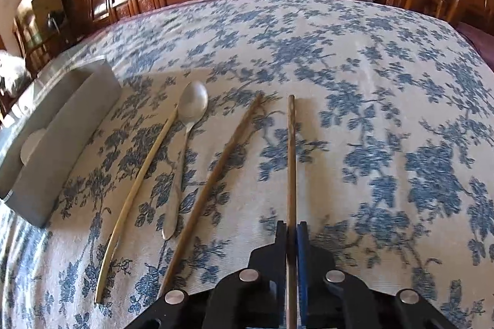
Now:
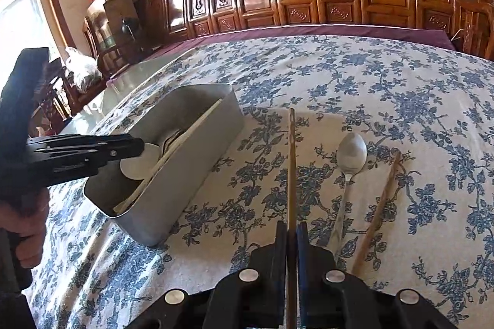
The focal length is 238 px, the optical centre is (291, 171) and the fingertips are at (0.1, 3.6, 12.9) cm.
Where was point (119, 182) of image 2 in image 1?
[15, 169]
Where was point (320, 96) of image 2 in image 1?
[197, 54]
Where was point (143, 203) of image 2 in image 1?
[23, 182]
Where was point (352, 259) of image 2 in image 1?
[189, 214]
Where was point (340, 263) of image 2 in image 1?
[178, 220]
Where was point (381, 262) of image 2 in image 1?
[222, 216]
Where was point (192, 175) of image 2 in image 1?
[68, 150]
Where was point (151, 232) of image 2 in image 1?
[39, 212]
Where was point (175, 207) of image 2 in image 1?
[55, 184]
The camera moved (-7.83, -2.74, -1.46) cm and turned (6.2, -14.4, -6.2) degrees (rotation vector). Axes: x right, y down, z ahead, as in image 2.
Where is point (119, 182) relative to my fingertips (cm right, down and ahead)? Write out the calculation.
In image 1: (15, 169)
Lens distortion: too large to triangulate
Estimated depth ≈ 24.2 cm
Right of the camera ≈ -21.7 cm
Down from the camera ≈ 1.4 cm
From the fingertips = (right, down, depth) − fingertips = (-21.7, 1.4, 24.2) − (0.1, 3.6, 12.9) = (-21.8, -2.2, 11.3) cm
Between the fingers? no
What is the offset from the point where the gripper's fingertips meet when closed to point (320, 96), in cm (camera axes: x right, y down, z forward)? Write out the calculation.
In image 1: (197, 54)
Lens distortion: too large to triangulate
Estimated depth ≈ 32.2 cm
Right of the camera ≈ 4.1 cm
Down from the camera ≈ -10.6 cm
From the fingertips = (right, down, depth) − fingertips = (4.1, -10.6, 32.2) − (0.1, 3.6, 12.9) = (4.0, -14.2, 19.3) cm
Between the fingers? no
